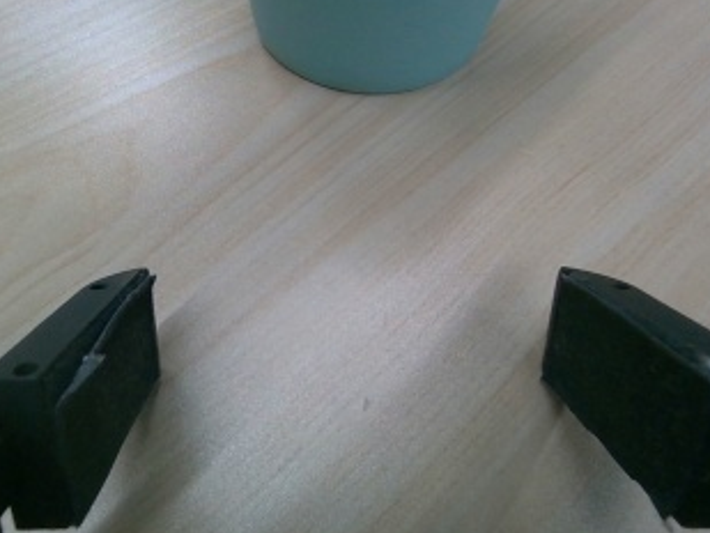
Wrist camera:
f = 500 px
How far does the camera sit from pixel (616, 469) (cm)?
approximately 10.1 cm
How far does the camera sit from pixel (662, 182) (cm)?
approximately 13.7 cm
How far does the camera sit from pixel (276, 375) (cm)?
approximately 10.3 cm
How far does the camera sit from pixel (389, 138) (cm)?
approximately 13.6 cm
